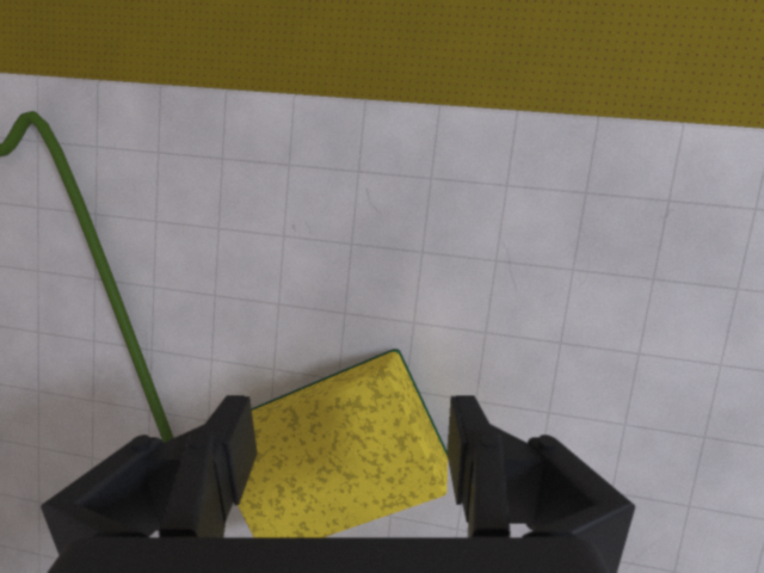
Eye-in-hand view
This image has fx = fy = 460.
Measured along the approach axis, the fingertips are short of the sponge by 4.5 cm.
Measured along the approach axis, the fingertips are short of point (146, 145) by 13.3 cm.
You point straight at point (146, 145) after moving 11.5 cm left and 7.4 cm up.
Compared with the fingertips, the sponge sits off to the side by 0.8 cm left.
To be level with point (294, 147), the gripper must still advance 12.1 cm.
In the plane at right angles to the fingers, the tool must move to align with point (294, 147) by 3.4 cm left and 7.4 cm up.
